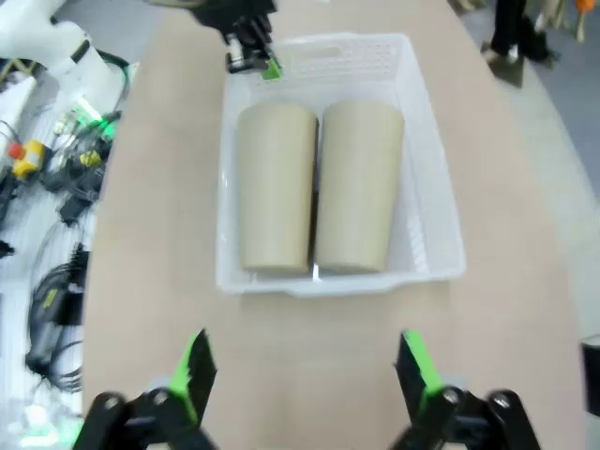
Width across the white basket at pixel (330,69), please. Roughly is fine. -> 21cm
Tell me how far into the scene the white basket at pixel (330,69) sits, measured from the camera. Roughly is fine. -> 39cm
